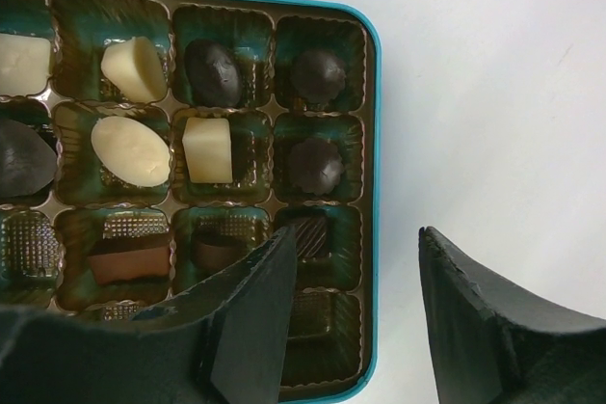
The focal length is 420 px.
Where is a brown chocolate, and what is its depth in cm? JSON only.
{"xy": [126, 258], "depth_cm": 18.7}
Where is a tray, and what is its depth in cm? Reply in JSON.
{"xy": [27, 236], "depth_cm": 18.1}
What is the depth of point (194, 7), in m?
0.171
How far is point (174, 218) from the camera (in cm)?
19.3
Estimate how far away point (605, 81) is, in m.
0.305
